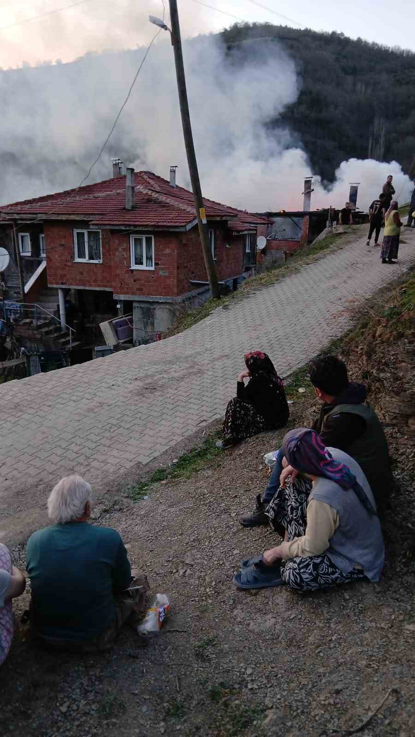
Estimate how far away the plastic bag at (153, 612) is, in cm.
296.9
